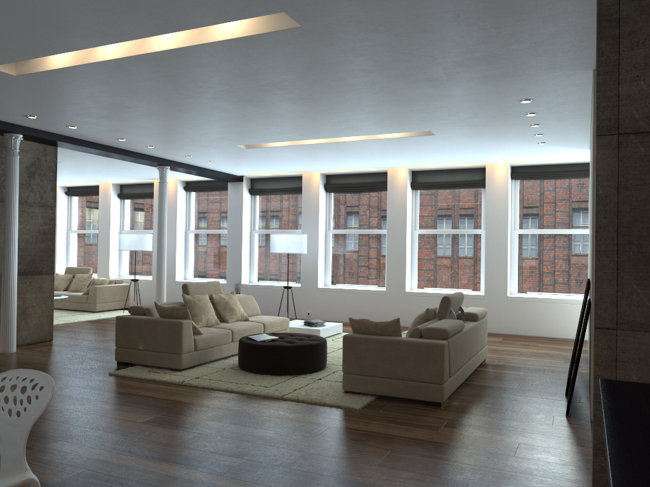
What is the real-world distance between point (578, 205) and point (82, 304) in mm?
10100

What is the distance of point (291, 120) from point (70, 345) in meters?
4.52

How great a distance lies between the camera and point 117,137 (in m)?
8.13

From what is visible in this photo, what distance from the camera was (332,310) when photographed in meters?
11.3

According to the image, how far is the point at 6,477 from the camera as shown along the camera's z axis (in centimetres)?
234

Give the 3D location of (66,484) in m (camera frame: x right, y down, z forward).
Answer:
(-1.52, 1.42, 3.31)

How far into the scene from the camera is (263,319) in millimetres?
8212

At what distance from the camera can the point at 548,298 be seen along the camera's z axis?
958 cm

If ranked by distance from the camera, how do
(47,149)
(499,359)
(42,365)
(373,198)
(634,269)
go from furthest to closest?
(373,198)
(47,149)
(499,359)
(42,365)
(634,269)

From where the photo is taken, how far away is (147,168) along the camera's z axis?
36.8 feet

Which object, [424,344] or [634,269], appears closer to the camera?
[634,269]

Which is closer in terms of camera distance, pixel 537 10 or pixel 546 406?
pixel 537 10

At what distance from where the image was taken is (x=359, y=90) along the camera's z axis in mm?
5546

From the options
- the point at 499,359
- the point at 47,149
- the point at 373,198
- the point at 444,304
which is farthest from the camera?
the point at 373,198

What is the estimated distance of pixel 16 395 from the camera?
8.18 feet

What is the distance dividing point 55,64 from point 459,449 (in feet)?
15.4

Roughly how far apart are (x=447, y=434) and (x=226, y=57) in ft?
11.5

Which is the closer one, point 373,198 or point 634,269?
point 634,269

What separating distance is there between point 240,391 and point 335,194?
6.74 m

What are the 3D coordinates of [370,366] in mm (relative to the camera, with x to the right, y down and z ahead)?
(433, 1179, 5375)

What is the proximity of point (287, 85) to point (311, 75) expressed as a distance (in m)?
0.39

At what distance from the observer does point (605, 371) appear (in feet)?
9.55

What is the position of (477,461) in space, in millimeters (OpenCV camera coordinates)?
(1025, 1471, 3797)
